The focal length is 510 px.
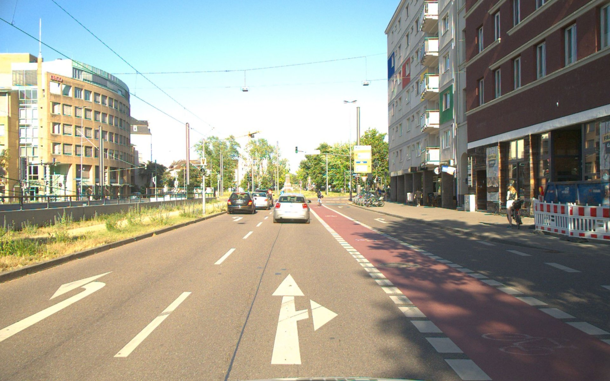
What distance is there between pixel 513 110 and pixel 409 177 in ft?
95.9

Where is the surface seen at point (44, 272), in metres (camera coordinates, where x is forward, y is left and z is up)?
(9.16, 4.74, -1.45)

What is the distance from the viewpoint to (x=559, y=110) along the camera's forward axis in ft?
73.7

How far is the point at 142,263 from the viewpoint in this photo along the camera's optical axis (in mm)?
10478

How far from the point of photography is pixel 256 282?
8535 mm

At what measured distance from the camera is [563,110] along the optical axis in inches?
872

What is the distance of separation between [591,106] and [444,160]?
20023mm

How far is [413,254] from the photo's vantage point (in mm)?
12463

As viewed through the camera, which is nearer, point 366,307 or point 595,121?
point 366,307

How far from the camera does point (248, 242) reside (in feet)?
49.8

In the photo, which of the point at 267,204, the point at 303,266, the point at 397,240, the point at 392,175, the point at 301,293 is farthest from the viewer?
the point at 392,175

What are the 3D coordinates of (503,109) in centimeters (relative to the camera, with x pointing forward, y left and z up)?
(2854, -1075, 415)

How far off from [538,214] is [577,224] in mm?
1452

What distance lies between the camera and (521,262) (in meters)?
11.8

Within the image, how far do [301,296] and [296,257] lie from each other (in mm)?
4582

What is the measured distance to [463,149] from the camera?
36.1 meters

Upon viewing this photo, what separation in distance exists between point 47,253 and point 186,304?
544 cm

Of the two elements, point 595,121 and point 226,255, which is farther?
point 595,121

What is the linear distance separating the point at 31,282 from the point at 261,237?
9.56 meters

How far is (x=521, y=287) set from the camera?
27.2 feet

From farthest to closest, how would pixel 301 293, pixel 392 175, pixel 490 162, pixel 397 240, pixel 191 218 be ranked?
1. pixel 392 175
2. pixel 490 162
3. pixel 191 218
4. pixel 397 240
5. pixel 301 293

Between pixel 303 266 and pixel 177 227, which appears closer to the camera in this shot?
pixel 303 266

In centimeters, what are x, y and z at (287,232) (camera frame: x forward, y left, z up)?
(1950, 85, -162)
